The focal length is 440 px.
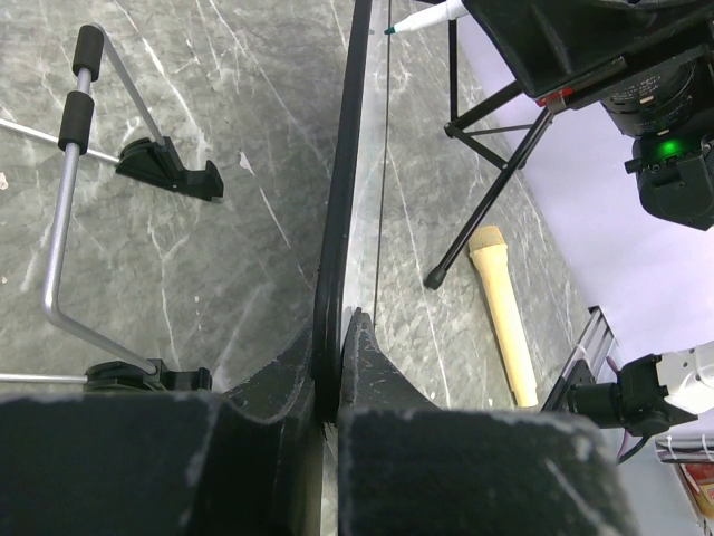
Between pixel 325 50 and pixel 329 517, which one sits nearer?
pixel 329 517

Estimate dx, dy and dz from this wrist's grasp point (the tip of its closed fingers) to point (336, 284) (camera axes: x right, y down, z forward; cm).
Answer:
(0.1, -1.5, -4.7)

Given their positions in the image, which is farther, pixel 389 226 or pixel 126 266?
pixel 389 226

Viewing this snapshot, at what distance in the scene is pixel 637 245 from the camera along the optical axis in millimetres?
787

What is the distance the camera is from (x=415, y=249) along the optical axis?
0.517m

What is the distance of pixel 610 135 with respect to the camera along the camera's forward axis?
0.756 m

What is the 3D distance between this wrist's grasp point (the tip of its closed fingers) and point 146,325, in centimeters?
19.3

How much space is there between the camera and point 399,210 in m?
0.521

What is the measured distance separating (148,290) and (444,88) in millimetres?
593

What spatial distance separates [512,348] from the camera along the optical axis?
1.806 ft

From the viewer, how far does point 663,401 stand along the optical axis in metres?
0.528

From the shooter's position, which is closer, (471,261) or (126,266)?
(126,266)

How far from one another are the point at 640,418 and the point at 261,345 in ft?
1.641

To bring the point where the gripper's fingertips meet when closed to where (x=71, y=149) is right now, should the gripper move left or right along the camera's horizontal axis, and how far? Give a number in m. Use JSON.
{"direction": "left", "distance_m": 0.108}

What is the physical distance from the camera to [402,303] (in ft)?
1.544

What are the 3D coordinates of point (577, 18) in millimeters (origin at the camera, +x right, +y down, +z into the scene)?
(111, -126, 216)

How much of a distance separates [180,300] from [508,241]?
53.3 cm

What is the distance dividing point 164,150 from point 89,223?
69mm

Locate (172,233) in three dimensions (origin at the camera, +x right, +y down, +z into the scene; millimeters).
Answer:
(-135, -27, 321)

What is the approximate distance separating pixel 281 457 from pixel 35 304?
10.59 inches

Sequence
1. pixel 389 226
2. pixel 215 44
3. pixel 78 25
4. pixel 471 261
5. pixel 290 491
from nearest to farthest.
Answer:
pixel 290 491
pixel 78 25
pixel 215 44
pixel 389 226
pixel 471 261

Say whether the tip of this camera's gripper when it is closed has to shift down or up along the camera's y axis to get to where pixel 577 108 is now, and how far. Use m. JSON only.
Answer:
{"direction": "up", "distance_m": 0.115}

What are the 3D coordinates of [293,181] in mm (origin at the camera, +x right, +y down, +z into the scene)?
(-59, -86, 419)

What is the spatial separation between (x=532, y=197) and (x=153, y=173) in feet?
2.318

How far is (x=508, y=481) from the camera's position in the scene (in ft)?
0.100

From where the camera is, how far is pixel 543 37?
226 mm

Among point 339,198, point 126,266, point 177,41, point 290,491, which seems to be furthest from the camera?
point 177,41
